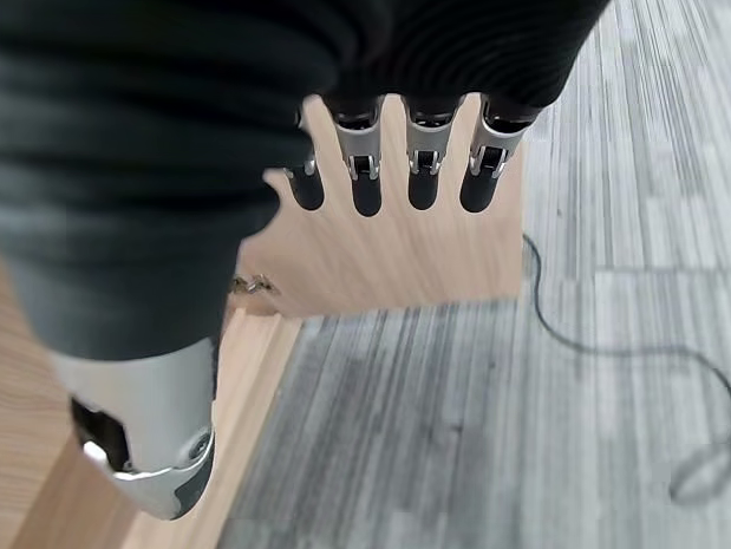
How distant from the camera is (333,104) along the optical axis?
0.366 ft

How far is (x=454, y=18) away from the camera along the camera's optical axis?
2.59 inches

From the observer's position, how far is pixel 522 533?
1.509ft

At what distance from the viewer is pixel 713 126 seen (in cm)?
72.1

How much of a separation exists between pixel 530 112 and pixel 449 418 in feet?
1.775

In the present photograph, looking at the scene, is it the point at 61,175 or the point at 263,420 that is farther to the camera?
the point at 263,420

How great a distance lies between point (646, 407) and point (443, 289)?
31.2 centimetres

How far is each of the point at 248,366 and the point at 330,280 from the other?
228mm

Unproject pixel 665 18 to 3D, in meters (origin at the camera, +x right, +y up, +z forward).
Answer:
(0.733, 0.626, 0.936)

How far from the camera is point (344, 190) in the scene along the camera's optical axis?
0.450 m

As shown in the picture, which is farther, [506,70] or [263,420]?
[263,420]

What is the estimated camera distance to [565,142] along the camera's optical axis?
0.810m

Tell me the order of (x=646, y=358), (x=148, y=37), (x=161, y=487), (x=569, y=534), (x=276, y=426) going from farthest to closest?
(x=276, y=426)
(x=646, y=358)
(x=569, y=534)
(x=161, y=487)
(x=148, y=37)

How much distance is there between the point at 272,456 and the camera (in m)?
0.612

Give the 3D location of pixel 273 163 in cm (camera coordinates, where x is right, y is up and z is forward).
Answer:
(-1.6, 1.9, 6.5)

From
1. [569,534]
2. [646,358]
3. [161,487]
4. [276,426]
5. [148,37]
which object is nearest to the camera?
[148,37]

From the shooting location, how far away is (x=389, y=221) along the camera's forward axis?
19.15 inches

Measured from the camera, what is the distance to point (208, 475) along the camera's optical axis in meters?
0.117

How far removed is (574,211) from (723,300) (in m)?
0.258

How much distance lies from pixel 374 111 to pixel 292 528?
2.018 ft

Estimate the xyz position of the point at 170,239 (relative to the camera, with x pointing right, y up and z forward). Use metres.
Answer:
(-0.031, 0.006, 0.057)

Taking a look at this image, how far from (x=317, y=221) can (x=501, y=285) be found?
0.305 m

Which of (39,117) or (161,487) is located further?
(161,487)
